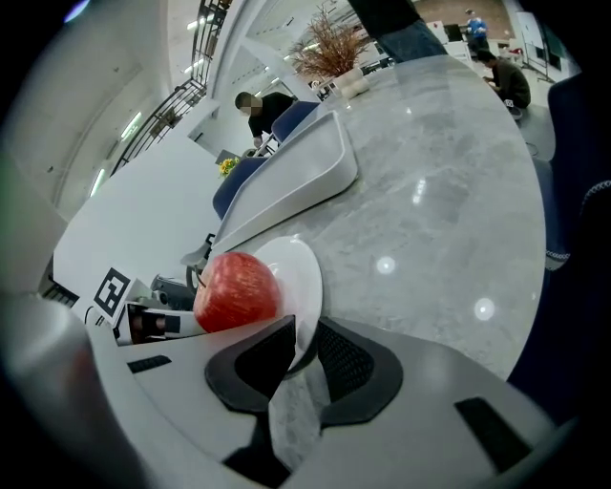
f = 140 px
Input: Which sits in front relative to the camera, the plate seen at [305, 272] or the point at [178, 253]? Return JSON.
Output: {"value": "plate seen at [305, 272]"}
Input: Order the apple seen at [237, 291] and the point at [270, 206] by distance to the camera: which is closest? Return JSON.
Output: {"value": "apple seen at [237, 291]"}
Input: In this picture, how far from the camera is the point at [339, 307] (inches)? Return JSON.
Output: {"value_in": 4.2}
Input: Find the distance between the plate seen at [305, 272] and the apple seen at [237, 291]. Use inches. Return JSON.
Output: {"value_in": 2.6}
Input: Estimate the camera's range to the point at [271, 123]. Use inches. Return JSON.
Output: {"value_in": 46.0}
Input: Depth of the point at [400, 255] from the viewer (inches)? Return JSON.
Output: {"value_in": 3.6}
